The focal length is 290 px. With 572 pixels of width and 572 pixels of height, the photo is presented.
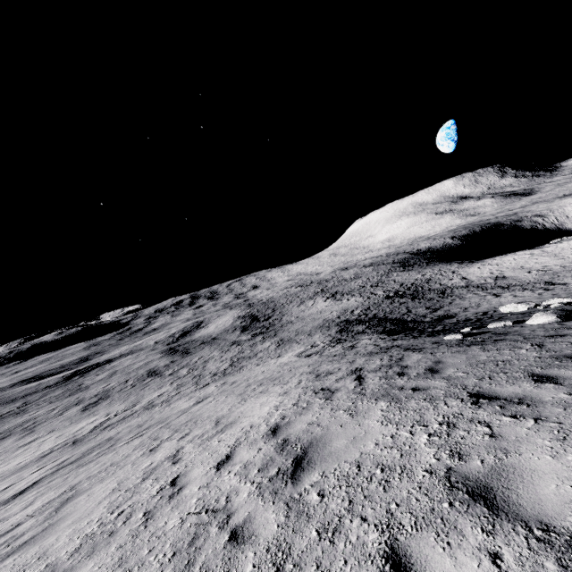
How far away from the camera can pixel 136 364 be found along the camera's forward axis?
48.3 metres

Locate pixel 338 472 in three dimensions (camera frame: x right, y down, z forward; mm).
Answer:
(722, 2572, 3947)

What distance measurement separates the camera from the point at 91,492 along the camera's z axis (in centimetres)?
715

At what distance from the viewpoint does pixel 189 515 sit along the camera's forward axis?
4.27 metres

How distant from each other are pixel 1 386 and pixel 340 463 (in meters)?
108

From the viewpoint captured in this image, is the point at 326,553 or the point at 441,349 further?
the point at 441,349

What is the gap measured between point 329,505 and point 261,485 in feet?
4.43

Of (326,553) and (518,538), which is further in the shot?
(326,553)

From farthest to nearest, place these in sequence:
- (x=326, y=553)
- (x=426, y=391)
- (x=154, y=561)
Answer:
(x=426, y=391), (x=154, y=561), (x=326, y=553)

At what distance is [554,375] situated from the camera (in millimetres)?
4629

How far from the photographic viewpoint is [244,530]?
3496mm

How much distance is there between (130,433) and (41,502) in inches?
241

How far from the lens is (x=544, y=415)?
3576mm

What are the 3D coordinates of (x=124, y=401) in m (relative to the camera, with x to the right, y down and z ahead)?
(-15.46, 11.09, 27.41)

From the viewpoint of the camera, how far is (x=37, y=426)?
28.5 metres

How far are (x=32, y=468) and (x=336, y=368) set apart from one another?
16683 mm

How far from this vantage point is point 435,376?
247 inches

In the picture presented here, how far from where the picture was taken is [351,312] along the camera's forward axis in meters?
41.5

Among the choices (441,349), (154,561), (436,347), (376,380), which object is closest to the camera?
(154,561)

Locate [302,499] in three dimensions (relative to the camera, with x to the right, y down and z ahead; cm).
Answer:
(21, 274, 367)

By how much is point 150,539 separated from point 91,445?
14.3 metres

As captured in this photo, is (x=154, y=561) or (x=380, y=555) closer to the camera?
(x=380, y=555)

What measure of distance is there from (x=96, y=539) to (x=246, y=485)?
259 cm
